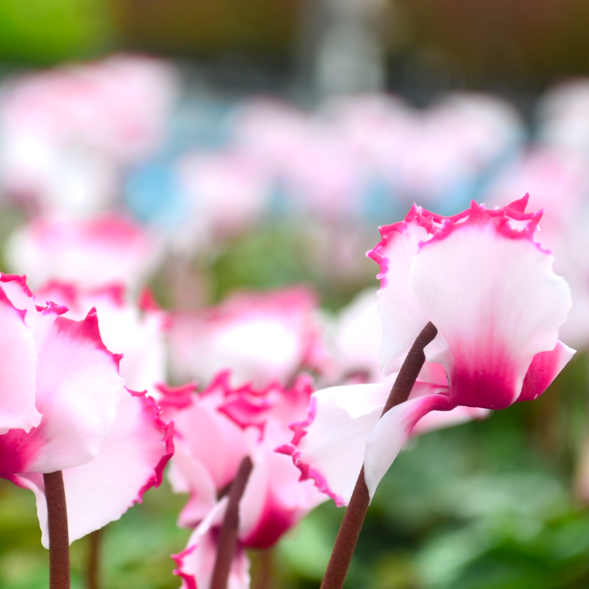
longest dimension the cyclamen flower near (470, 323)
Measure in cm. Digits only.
6.8
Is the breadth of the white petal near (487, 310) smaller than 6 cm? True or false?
true
